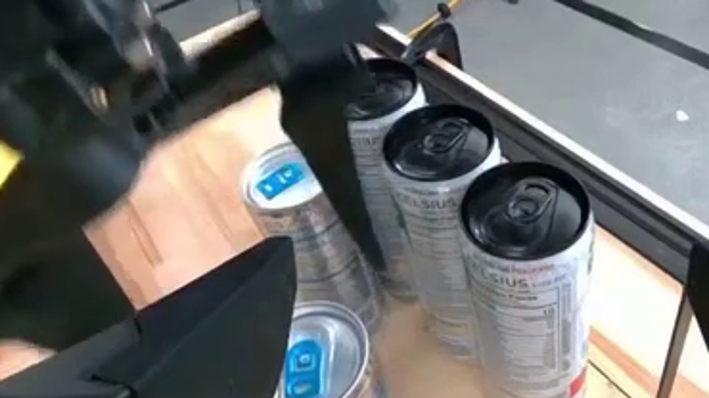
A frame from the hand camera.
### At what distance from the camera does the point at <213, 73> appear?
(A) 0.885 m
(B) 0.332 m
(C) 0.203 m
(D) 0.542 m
C

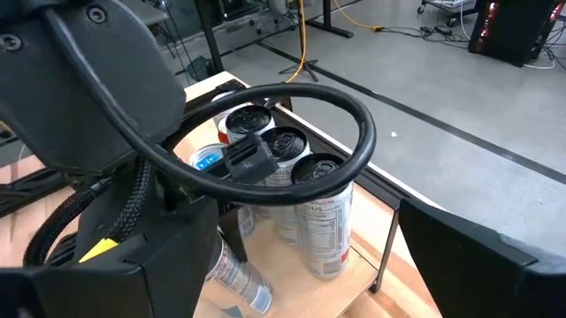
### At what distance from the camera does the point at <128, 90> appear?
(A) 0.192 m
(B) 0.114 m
B

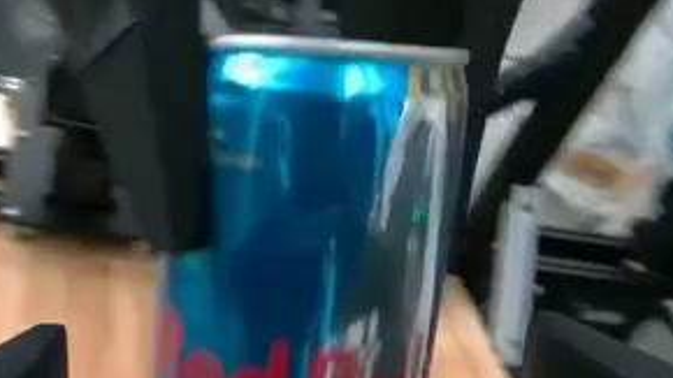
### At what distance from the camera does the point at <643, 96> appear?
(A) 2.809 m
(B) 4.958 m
A

